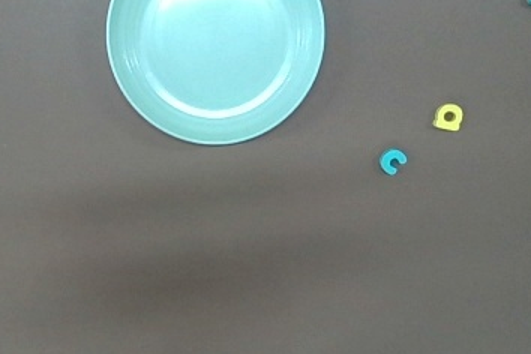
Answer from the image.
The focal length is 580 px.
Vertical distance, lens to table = 56.3 cm.
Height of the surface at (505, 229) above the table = 0.0 cm.
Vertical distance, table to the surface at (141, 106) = 1.9 cm.
